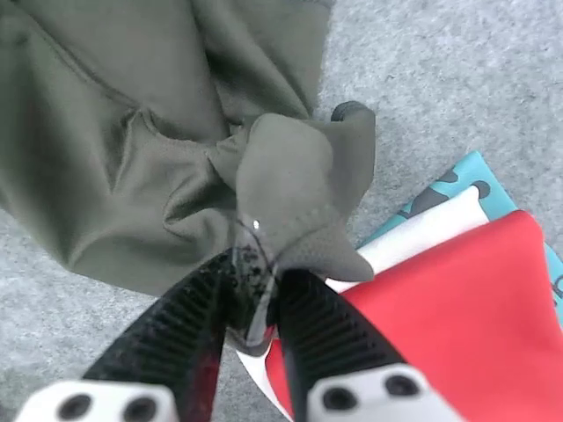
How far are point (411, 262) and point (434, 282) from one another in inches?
0.53

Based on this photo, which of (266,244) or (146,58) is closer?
(266,244)

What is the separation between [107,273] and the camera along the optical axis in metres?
0.198

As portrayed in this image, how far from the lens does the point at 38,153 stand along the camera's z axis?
18.6 cm

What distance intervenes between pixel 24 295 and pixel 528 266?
0.813 ft

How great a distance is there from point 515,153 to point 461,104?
0.043m

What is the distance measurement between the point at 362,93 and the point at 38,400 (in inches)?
6.80

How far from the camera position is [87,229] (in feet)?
0.641

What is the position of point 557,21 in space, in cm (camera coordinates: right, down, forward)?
(13.5, -8.9, 19.1)

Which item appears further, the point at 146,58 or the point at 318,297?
the point at 146,58

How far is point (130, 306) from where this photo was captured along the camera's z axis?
220 mm

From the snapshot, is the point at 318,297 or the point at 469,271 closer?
the point at 318,297

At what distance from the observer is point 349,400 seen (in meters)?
0.076

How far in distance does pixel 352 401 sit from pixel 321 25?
158 mm

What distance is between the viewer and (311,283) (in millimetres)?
115

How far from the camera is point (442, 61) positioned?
0.192m

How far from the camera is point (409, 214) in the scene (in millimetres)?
206

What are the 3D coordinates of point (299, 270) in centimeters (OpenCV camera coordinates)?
(0.7, 2.0, 12.3)

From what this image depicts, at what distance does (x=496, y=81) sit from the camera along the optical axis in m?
0.198

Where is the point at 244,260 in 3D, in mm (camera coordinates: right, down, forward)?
(-10, 16, 118)

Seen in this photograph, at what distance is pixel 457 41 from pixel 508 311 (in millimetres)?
128
